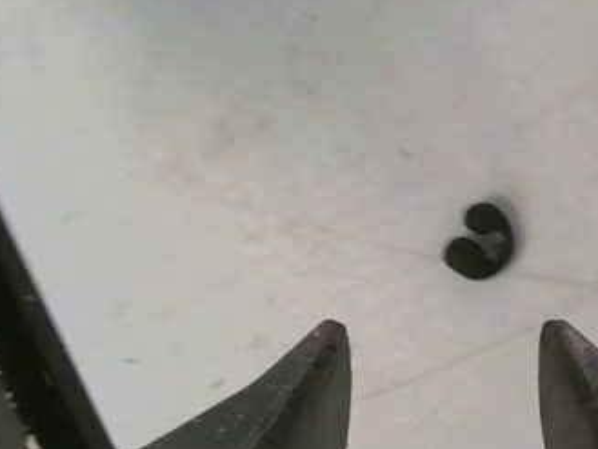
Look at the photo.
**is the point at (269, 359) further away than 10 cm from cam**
Yes

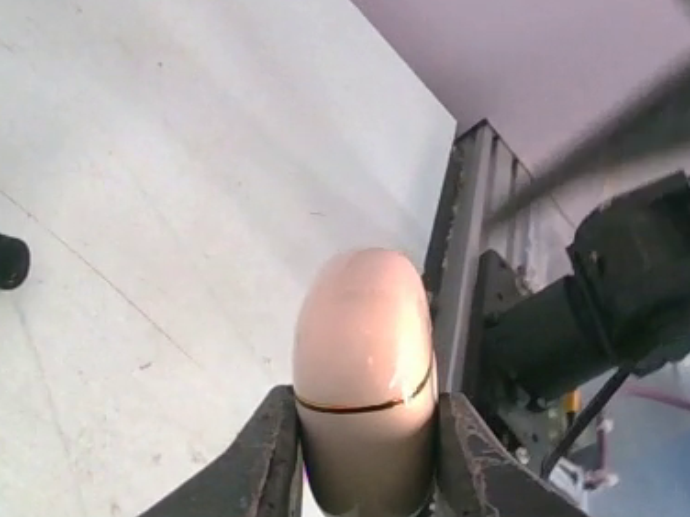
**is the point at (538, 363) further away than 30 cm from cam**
Yes

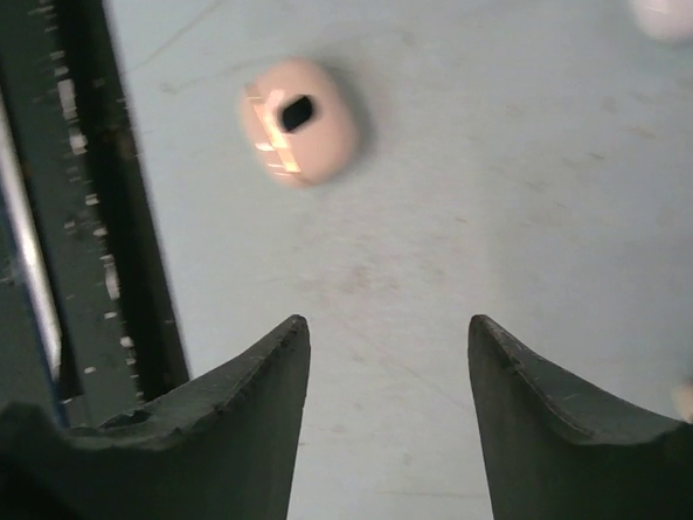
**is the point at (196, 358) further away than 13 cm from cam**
Yes

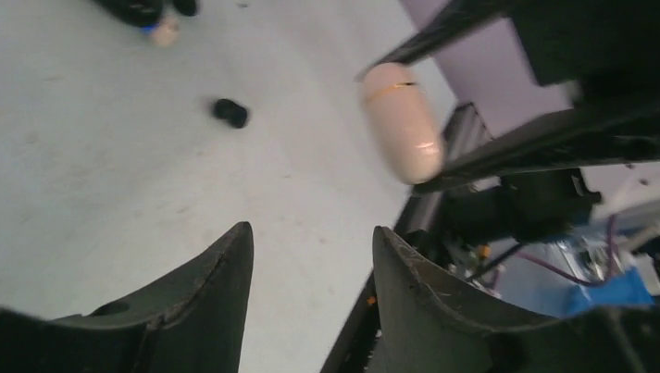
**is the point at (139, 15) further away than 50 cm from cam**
No

